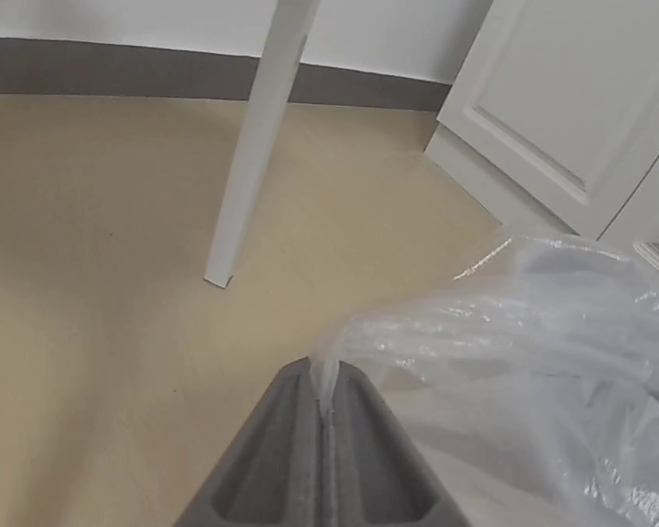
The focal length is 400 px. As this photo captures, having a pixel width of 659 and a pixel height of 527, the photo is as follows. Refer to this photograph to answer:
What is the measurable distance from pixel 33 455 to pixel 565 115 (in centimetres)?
79.6

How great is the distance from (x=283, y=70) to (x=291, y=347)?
261 millimetres

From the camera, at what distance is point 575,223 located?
0.626m

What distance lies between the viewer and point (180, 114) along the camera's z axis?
62.8 cm

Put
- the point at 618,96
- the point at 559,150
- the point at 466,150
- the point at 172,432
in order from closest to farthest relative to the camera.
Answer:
1. the point at 172,432
2. the point at 618,96
3. the point at 559,150
4. the point at 466,150

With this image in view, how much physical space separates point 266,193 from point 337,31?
0.422m

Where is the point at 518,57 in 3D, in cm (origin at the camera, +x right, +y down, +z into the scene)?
(34.9, -35.4, 62.1)

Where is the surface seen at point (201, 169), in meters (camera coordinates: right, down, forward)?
(-0.184, -0.130, 0.547)

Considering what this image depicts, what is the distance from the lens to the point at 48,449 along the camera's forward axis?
0.255 meters

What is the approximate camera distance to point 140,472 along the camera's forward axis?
276mm

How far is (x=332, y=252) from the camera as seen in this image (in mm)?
527

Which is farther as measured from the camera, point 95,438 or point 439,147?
point 439,147

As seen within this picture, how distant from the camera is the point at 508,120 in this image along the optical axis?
2.208 ft

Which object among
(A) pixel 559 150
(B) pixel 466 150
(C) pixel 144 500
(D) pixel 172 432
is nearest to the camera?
(C) pixel 144 500

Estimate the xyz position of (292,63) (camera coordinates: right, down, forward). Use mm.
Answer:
(-28, -147, 273)

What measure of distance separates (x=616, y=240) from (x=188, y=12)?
2.623 feet

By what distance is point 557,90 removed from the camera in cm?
58.7

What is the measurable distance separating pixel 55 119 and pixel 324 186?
431 millimetres

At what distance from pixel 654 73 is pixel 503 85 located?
0.888 feet

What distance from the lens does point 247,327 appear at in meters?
0.403

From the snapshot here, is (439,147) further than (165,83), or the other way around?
(439,147)

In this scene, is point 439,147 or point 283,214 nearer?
point 283,214

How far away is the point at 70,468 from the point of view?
0.255 metres
